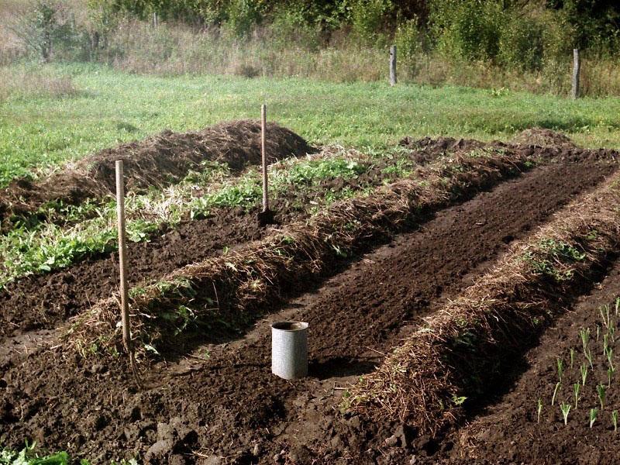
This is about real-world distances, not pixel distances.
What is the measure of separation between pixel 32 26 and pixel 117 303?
737 inches

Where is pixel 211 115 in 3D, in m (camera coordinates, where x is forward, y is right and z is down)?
(16.02, -1.95, -2.33)

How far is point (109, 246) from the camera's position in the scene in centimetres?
746

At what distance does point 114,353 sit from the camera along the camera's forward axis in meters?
5.42

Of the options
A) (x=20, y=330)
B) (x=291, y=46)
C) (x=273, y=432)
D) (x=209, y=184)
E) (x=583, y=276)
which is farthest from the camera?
(x=291, y=46)

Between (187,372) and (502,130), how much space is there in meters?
11.5

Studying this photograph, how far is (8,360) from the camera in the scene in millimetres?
5457

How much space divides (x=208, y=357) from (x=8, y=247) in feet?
10.3

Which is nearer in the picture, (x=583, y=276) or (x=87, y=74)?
(x=583, y=276)

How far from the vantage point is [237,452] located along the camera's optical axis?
4395 mm

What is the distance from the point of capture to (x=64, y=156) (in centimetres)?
1087

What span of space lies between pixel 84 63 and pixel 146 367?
1860cm

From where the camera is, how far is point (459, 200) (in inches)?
387

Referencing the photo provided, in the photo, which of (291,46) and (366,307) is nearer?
(366,307)

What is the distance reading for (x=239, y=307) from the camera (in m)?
6.38

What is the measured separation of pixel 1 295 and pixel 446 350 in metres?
3.67

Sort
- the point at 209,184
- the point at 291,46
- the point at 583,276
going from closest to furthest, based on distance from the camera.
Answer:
the point at 583,276 → the point at 209,184 → the point at 291,46

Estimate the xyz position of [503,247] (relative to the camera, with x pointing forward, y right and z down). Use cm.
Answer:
(798, 191, 15)

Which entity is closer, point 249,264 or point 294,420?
point 294,420

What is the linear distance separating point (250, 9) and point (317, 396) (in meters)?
24.6

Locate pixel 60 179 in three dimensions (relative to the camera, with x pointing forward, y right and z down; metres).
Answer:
(9.38, -2.90, -0.62)

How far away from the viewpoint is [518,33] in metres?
22.9

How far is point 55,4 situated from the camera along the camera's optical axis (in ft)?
80.8
